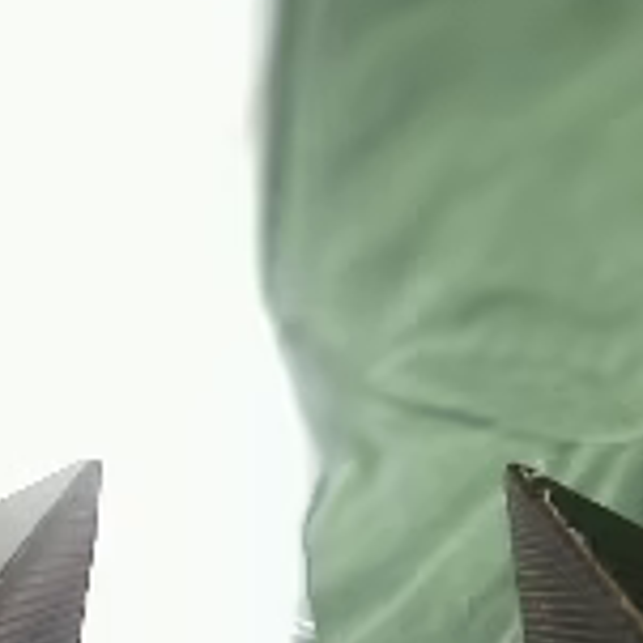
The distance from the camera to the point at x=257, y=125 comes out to 21.5 cm.
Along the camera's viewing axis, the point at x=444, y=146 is 24.7 cm out.
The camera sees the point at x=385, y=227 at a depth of 25.1 cm.
